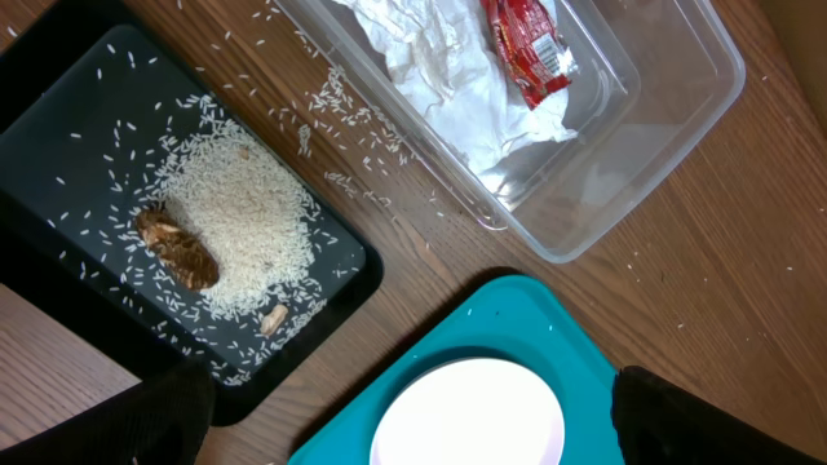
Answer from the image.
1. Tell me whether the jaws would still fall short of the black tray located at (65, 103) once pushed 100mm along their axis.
yes
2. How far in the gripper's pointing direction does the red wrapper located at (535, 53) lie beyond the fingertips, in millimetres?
about 272mm
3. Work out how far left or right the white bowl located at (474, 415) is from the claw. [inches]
2.2in to the right
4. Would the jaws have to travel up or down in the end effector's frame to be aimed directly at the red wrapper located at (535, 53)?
up
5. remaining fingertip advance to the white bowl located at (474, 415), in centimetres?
about 20.8cm
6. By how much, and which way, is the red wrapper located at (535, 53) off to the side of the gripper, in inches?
3.5in to the right
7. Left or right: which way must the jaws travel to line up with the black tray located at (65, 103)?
left
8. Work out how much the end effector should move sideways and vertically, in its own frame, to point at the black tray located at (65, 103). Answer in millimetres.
238mm to the left; 28mm up
